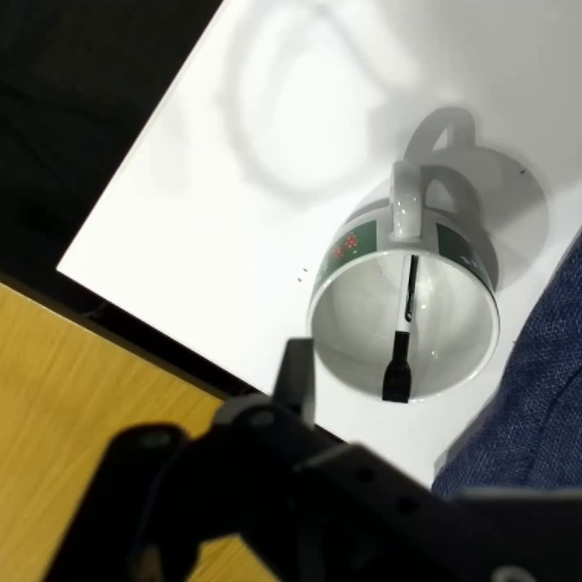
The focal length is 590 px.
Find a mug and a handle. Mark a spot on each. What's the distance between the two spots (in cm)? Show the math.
Mug: at (405, 231), depth ≈ 34.7 cm
Handle: at (408, 192), depth ≈ 34.8 cm
Gap in the image plane ≈ 2.3 cm
Depth gap = 34.8 - 34.7 = 0.1 cm
Total distance = √(gap in the image plane² + depth gap²) = √(2.3² + 0.1²) = 2.3 cm
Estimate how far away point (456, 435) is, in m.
0.55
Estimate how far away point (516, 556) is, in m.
0.07
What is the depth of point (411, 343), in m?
0.45
